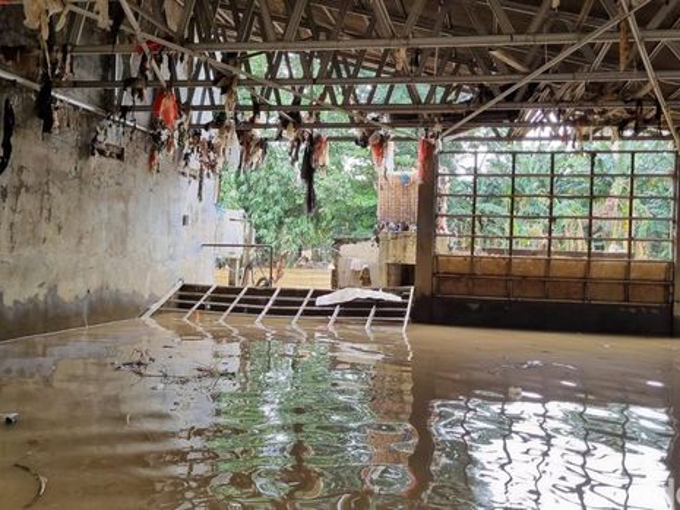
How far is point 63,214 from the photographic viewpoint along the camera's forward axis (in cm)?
1038

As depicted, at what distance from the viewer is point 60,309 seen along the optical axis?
33.9 ft

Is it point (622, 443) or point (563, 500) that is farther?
point (622, 443)

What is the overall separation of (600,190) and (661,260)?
9.70m

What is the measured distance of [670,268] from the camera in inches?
493

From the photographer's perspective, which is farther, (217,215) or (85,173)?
(217,215)

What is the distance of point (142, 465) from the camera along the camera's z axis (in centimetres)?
379

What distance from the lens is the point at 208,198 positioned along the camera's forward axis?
53.8 ft

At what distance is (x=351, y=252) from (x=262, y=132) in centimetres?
768

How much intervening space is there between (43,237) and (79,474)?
278 inches

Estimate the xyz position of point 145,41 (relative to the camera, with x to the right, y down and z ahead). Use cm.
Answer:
(-209, -229, 710)

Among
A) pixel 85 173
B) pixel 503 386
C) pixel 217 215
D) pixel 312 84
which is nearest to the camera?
pixel 503 386

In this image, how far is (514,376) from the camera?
7152 millimetres

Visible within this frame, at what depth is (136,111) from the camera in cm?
1205

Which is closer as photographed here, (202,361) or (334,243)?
(202,361)

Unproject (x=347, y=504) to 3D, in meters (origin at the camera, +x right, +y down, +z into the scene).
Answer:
(0.04, 1.23, 3.23)

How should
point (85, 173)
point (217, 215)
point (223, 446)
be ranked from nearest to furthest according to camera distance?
point (223, 446) < point (85, 173) < point (217, 215)

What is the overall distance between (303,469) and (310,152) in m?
8.45

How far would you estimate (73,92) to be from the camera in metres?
10.7

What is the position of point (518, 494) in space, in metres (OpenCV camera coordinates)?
(0.93, 1.25, 3.39)

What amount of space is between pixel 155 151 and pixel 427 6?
6.63m

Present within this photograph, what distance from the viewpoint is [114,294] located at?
39.4ft

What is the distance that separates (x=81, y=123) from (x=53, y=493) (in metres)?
8.72
